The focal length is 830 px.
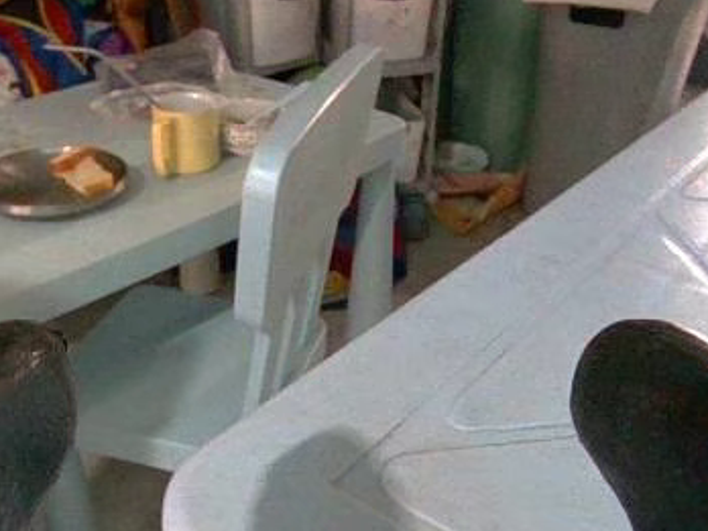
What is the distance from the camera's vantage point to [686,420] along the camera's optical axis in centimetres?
8.5

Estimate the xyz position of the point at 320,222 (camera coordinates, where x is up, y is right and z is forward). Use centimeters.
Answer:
(4.4, -3.7, 86.6)

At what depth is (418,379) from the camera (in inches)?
8.15

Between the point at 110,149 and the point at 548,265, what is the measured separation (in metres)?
0.929

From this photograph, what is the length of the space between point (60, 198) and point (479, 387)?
817mm

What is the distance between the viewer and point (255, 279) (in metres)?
0.697

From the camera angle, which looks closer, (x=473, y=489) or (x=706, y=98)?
(x=473, y=489)

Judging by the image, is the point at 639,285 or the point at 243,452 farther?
the point at 639,285

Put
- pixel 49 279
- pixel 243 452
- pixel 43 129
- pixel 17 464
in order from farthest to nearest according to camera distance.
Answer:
pixel 43 129 → pixel 49 279 → pixel 243 452 → pixel 17 464

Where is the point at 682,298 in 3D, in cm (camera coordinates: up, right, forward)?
(-1.0, 9.7, 25.3)

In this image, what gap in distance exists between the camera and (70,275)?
2.621 feet

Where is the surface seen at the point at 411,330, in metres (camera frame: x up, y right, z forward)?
(-0.018, 0.015, 0.227)

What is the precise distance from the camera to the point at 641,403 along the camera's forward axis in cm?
9.3

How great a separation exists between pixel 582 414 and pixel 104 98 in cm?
119.9

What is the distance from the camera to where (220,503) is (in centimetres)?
16.0

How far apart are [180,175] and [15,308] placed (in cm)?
31.5

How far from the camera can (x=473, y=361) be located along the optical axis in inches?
8.57

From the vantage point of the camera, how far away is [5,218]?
0.896 meters

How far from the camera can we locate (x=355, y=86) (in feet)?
2.716

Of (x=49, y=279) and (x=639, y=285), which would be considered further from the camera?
(x=49, y=279)

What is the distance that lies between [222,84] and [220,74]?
3.5cm

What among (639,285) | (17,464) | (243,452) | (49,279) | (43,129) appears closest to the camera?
(17,464)
